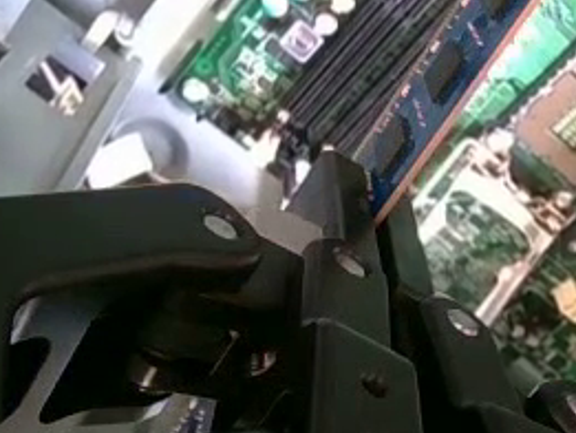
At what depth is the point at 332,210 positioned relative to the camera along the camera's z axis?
0.133 m

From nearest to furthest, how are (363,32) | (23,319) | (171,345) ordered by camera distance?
(23,319), (171,345), (363,32)

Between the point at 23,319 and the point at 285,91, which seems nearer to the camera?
the point at 23,319

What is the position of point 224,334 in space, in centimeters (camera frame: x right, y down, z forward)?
(-0.8, 1.5, 11.1)

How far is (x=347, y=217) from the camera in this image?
132 mm

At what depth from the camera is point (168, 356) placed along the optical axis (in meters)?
0.109

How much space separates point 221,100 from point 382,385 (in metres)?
0.226

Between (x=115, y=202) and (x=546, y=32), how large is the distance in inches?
8.83

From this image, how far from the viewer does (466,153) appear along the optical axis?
30.7 cm

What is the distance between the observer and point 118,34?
10.67 inches

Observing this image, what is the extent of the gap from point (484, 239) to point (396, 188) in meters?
0.199

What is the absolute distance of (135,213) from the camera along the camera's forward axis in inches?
4.12

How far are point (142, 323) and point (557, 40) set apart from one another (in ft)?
0.749

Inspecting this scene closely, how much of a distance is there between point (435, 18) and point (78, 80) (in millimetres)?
116

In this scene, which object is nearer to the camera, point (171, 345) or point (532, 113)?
point (171, 345)

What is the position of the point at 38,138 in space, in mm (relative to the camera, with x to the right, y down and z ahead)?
(-66, -21, 236)

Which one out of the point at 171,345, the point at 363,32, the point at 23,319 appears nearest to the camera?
the point at 23,319

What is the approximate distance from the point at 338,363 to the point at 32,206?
37 millimetres

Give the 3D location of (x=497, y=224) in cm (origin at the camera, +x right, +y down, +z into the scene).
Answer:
(7.9, 0.3, 32.7)

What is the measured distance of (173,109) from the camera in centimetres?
32.1

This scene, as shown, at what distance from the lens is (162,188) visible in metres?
0.112

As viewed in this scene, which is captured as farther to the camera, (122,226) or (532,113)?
(532,113)

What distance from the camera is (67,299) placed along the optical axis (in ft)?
0.296
